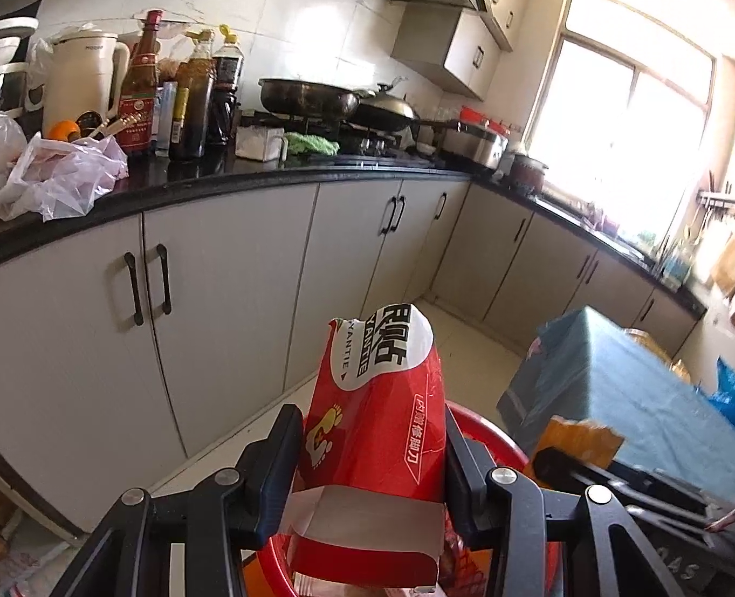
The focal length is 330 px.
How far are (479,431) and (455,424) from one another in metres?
0.173

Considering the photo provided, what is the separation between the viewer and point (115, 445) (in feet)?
1.569

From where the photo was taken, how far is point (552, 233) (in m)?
1.423

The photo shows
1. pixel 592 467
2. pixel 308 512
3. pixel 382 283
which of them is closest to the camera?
pixel 308 512

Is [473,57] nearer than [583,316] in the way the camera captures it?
No

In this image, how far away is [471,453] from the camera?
0.084 meters

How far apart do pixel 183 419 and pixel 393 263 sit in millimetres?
910

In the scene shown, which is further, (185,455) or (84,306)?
(185,455)

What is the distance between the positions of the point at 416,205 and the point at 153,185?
941 mm

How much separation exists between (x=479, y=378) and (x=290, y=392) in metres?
0.870

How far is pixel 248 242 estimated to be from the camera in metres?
0.595

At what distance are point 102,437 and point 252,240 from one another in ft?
1.627

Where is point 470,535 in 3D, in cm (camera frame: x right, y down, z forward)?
(2.4, 5.5, 6.0)

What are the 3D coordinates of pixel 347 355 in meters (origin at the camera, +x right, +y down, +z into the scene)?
(-0.007, 0.019, 0.107)

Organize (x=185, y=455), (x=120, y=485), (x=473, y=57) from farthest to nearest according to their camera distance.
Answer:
1. (x=473, y=57)
2. (x=185, y=455)
3. (x=120, y=485)

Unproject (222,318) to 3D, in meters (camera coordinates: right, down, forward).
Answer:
(-0.296, 0.038, 0.634)

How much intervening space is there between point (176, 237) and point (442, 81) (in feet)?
6.030

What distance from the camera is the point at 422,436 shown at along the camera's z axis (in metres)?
0.084

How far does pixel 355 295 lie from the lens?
3.690 ft

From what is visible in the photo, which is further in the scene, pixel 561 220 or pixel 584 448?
pixel 561 220

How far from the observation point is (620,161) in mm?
1513

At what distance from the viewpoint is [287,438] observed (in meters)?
0.090

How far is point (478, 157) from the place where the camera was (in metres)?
1.491
